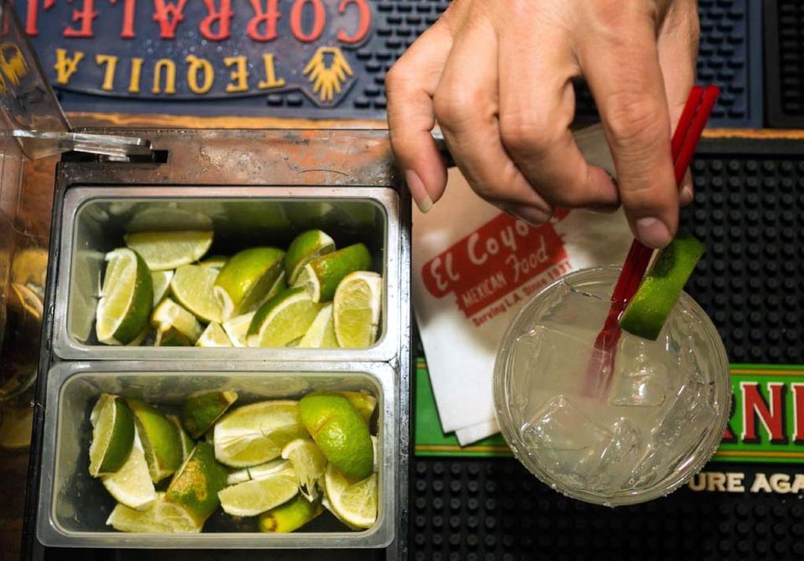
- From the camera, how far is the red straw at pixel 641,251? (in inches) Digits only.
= 16.0
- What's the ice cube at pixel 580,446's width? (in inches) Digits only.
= 1.0
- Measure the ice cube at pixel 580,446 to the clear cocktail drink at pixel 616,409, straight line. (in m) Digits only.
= 0.019
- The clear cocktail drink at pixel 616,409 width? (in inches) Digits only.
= 3.4
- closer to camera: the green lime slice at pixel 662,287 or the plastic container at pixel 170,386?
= green lime slice
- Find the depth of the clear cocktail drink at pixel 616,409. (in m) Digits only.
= 0.437
